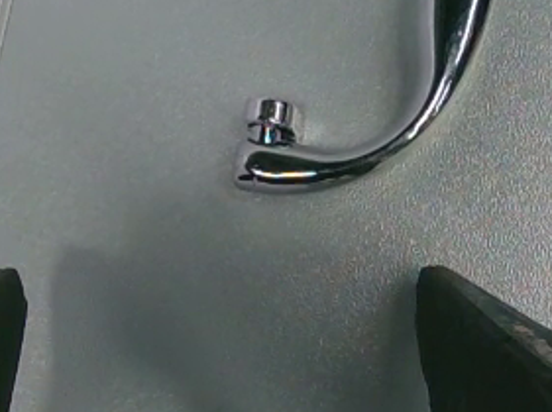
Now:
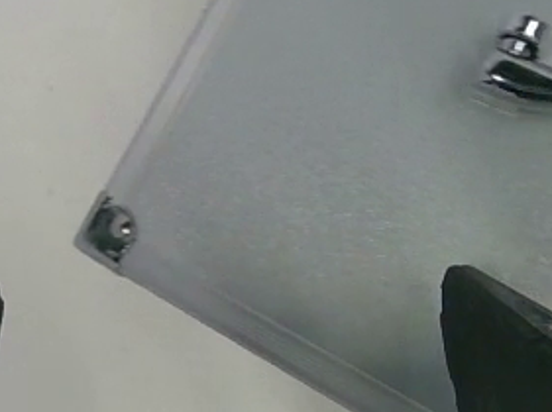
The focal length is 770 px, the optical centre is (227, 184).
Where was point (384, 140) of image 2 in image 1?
[166, 257]
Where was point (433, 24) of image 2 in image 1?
[182, 119]
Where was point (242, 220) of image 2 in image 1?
[48, 380]
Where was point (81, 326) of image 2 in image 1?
out of view
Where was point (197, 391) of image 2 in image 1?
out of view
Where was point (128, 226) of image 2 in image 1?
out of view
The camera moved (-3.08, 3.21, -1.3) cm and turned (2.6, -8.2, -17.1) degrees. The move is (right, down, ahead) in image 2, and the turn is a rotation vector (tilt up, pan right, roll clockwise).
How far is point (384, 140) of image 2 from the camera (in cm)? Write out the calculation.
In image 1: (166, 257)
Lens distortion: small
With the camera's turn undone = (166, 257) rotated by (-2.6, 8.2, 17.1) degrees = (251, 287)
Shift in y = 287 − 140 = 147 px
Pixels from centre = 287 − 184 = 103 px
Depth = (focal length × move down − pixels from centre × move ahead) ÷ shift = (770 × 3.21 − 103 × (-1.3)) ÷ 147 = (2471.7 − (-133.9)) ÷ 147 = 2605.6 ÷ 147 = 17.7 cm
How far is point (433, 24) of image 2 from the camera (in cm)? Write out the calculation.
In image 1: (182, 119)
Lens distortion: small
With the camera's turn undone = (182, 119) rotated by (-2.6, 8.2, 17.1) degrees = (307, 159)
Shift in y = 159 − 24 = 135 px
Pixels from centre = 159 − 184 = -25 px
Depth = (focal length × move down − pixels from centre × move ahead) ÷ shift = (770 × 3.21 − (-25) × (-1.3)) ÷ 135 = (2471.7 − 32.5) ÷ 135 = 2439.2 ÷ 135 = 18.1 cm
